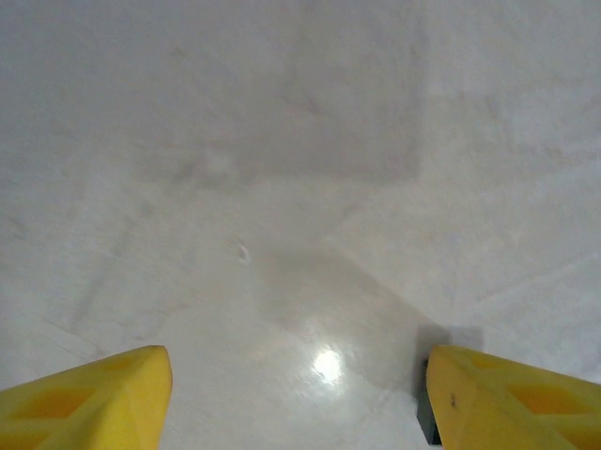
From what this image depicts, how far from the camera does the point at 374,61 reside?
0.512 ft

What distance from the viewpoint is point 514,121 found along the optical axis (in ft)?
0.524

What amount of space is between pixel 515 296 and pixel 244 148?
14.5 cm

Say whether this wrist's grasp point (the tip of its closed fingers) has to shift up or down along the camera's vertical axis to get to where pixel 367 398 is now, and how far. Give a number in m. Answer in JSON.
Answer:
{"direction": "down", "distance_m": 0.052}

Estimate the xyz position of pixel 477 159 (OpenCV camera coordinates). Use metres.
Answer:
(0.081, -0.030, 0.163)

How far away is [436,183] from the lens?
165 mm

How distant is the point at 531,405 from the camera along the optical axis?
0.071 meters

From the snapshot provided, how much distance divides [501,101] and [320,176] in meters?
0.085

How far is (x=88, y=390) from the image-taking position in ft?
0.226

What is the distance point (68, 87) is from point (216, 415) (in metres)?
0.171

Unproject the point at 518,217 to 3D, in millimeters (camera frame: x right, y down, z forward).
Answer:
(103, -4, 168)

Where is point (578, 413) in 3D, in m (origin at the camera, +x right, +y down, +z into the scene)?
(0.048, 0.032, 0.061)

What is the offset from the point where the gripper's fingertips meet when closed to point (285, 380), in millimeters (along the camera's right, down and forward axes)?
(-6, 42, 91)

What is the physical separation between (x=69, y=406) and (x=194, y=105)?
12.5 centimetres

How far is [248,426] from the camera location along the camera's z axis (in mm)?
189

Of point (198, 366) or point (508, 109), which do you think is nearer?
point (508, 109)

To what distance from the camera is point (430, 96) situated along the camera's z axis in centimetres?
15.8

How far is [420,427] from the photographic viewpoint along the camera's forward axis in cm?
18.8

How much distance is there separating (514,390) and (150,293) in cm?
15.4

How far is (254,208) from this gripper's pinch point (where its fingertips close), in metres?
0.089

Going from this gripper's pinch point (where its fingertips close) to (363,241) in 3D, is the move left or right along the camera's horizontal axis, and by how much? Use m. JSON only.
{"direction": "right", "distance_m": 0.031}

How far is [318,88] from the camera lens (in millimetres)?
158

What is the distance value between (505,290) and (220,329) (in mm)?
138
